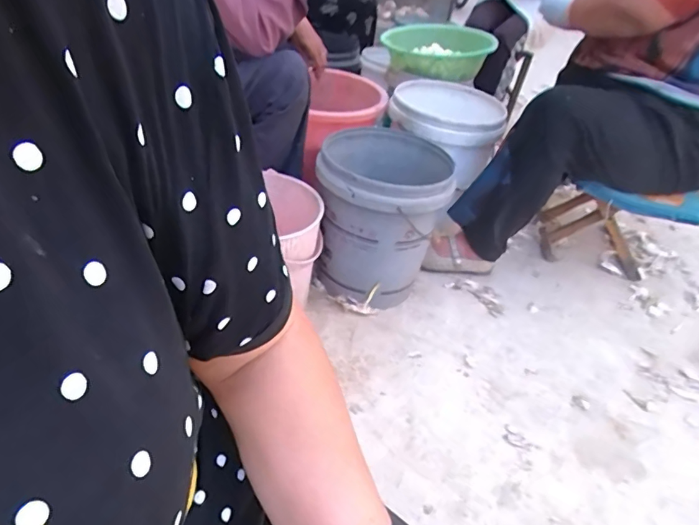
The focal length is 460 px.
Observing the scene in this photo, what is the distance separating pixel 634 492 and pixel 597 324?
431mm

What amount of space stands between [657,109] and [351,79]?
84.1 cm

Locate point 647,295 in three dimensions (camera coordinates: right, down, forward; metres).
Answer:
(0.820, 0.092, 1.272)

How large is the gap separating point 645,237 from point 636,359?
60.1cm

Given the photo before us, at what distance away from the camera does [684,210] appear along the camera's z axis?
1.10 meters

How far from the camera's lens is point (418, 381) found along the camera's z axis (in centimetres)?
95.8

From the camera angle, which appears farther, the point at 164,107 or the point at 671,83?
the point at 671,83

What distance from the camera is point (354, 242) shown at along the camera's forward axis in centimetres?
98.5

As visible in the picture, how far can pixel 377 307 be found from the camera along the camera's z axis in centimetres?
109.6

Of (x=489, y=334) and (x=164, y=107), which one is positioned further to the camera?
(x=489, y=334)

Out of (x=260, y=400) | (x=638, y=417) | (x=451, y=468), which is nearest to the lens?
(x=260, y=400)

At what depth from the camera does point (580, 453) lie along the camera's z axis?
0.86 metres

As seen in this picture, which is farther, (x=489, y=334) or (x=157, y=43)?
(x=489, y=334)

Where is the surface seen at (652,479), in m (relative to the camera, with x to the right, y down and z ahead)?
(0.548, 0.394, 0.836)

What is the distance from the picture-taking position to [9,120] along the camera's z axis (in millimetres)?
119

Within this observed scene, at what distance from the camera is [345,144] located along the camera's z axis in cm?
107.5

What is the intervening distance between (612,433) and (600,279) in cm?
54.4

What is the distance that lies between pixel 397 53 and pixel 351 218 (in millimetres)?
844

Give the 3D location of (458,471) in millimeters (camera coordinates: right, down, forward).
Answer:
(190, 366, 806)

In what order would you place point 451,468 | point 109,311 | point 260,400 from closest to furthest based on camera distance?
point 109,311 < point 260,400 < point 451,468

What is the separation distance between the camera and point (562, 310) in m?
1.18

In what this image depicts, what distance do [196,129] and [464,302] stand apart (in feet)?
3.53

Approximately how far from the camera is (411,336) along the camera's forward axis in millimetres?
1058
